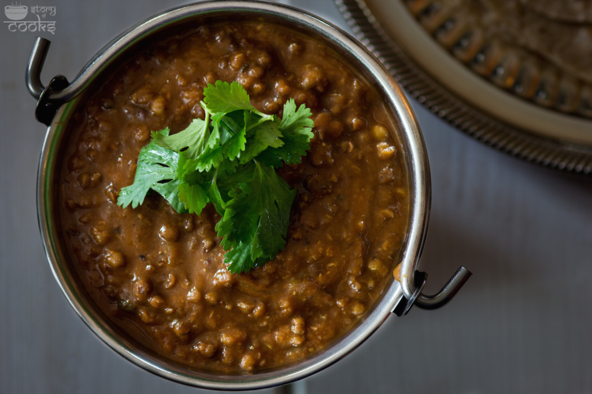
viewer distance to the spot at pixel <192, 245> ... 267 mm.
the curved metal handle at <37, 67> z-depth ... 267 mm.
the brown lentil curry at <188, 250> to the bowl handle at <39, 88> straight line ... 74 mm.
